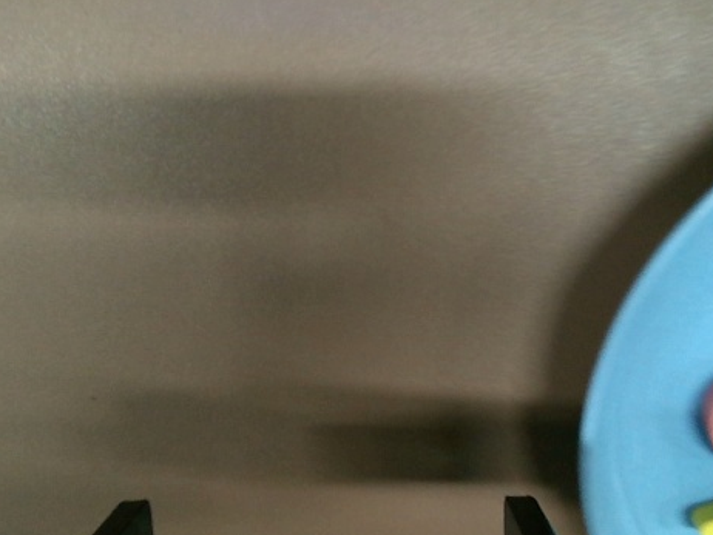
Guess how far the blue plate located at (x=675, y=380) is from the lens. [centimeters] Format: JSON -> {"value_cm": 16.1}
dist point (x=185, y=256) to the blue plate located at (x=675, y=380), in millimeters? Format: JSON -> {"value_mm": 144}
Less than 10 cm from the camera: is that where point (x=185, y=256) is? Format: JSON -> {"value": false}
